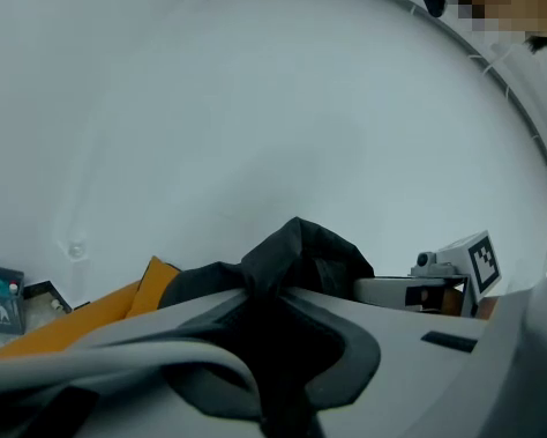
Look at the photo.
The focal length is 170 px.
the spot at pixel (275,147) camera distance ... 0.641 metres.
the spot at pixel (133,108) z-depth ... 0.570 metres.
farther target (the spot at pixel (404,141), the spot at pixel (197,66)) ... The spot at pixel (404,141).
range the spot at pixel (404,141) to the spot at pixel (197,66) ... 1.050 metres.
estimated depth of the spot at pixel (231,179) ... 0.632 metres.
